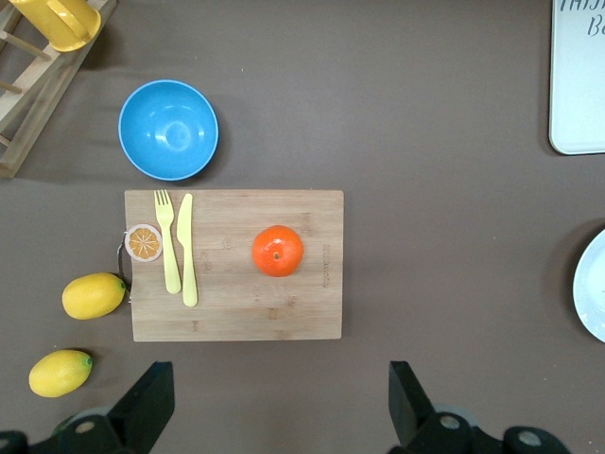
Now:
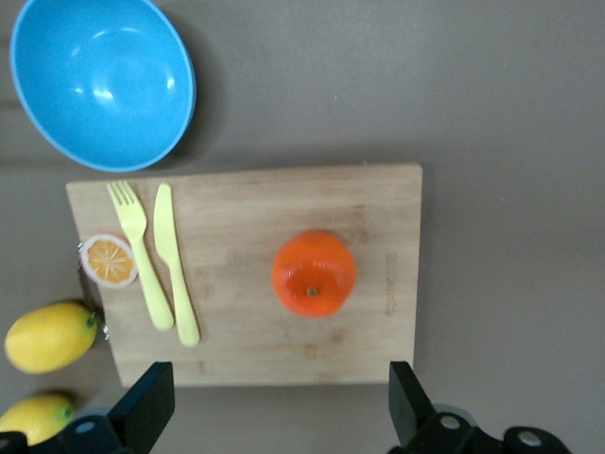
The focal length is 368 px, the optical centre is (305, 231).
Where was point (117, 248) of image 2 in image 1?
[151, 233]
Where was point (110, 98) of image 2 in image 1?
[164, 140]
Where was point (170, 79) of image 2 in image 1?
[201, 133]
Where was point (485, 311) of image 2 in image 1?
[387, 289]
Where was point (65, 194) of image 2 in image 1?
[123, 197]
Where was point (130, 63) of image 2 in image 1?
[179, 123]
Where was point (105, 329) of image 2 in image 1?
[130, 294]
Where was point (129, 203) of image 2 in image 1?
[165, 204]
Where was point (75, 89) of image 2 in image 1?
[146, 134]
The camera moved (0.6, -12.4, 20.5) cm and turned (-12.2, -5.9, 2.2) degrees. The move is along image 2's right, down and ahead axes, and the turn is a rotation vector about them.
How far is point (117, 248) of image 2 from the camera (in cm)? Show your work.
Same point in image 1: (151, 233)
Lens distortion: small
With the camera's turn undone = (151, 233) rotated by (12.2, 5.9, -2.2) degrees = (190, 160)
Shift in y = 160 - 248 = -88 px
Pixels from centre = 160 - 231 = -71 px
Depth = (focal length × move down - pixels from centre × move ahead) / shift = (368 × (-12.4) - (-71) × 20.5) / (-88) = (-4563.2 - (-1455.5)) / (-88) = -3107.7 / (-88) = 35.3 cm
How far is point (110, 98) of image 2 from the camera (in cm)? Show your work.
Same point in image 1: (164, 140)
Lens distortion: small
With the camera's turn undone = (164, 140) rotated by (12.2, 5.9, -2.2) degrees = (192, 61)
Shift in x = 192 - 110 = 82 px
Pixels from centre = 192 - 305 = -113 px
Depth = (focal length × move right - pixels from centre × move ahead) / shift = (368 × 0.6 - (-113) × 20.5) / 82 = (220.8 - (-2316.5)) / 82 = 2537.3 / 82 = 30.9 cm
